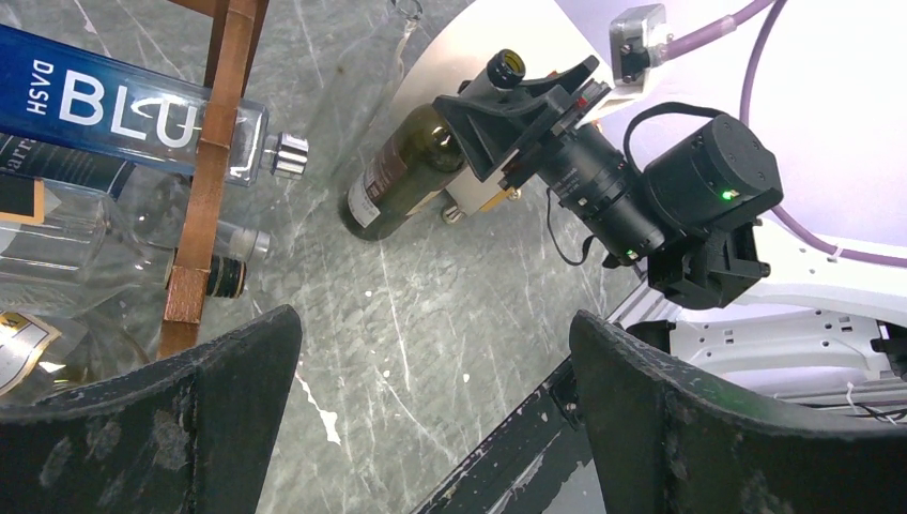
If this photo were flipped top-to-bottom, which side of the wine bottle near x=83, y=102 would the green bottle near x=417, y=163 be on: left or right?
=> right
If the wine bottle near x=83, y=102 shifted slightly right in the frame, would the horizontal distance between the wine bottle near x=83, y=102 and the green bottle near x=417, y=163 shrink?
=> yes
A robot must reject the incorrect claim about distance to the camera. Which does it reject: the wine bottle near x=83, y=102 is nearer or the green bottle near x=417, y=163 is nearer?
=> the green bottle is nearer
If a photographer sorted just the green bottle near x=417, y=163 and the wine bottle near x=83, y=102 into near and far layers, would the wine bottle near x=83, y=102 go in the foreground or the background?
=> the foreground
